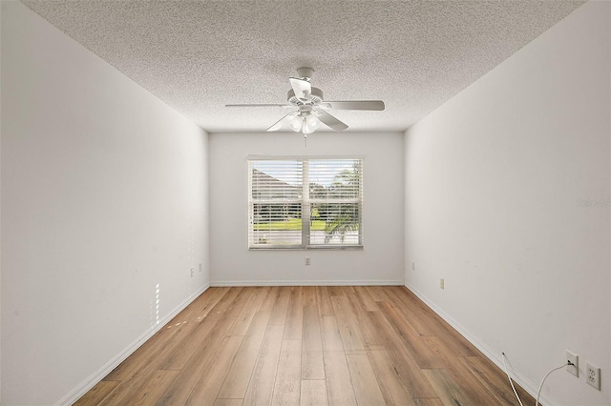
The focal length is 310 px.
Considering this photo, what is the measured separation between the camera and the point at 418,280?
424 centimetres

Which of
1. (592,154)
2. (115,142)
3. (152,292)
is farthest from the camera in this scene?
(152,292)

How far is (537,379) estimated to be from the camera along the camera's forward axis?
6.61 feet

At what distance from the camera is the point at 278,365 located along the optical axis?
241cm

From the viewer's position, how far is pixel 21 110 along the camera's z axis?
1.69m

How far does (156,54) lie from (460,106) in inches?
109

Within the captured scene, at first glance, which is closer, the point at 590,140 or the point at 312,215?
the point at 590,140

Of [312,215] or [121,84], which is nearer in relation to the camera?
[121,84]

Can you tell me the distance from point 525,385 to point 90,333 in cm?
303

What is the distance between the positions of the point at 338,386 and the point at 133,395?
4.49 feet

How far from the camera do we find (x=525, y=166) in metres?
2.15

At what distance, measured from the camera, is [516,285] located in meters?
2.24

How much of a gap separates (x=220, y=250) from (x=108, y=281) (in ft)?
8.04

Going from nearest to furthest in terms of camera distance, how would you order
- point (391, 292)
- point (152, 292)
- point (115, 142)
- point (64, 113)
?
point (64, 113)
point (115, 142)
point (152, 292)
point (391, 292)

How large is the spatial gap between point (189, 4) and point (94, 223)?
161 cm

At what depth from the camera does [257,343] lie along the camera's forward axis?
2.80 meters

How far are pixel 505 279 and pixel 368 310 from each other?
1.66 meters

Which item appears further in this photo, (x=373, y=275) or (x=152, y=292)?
(x=373, y=275)

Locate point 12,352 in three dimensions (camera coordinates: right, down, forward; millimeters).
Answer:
(-1532, 782, 1620)

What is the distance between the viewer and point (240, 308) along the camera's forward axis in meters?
3.77

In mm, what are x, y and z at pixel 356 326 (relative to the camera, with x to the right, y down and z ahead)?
(522, 1264, 3164)

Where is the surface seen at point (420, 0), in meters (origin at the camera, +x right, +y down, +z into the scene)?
(0.62, -1.09, 1.66)

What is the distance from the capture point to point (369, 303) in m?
3.90
